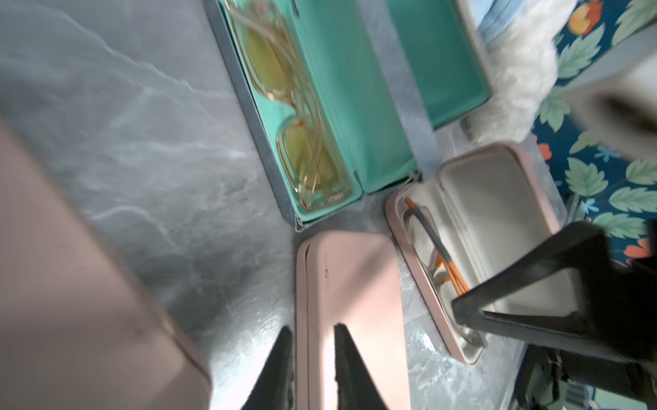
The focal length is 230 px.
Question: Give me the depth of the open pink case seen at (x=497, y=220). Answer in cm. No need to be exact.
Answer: 20 cm

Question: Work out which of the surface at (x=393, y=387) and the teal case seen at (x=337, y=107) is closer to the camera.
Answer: the surface at (x=393, y=387)

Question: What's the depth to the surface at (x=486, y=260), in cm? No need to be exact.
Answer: 22 cm

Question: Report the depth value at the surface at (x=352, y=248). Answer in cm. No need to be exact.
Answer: 14 cm

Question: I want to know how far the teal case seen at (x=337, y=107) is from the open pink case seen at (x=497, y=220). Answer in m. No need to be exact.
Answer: 0.17 m

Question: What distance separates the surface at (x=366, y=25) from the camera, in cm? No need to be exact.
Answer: 11 cm

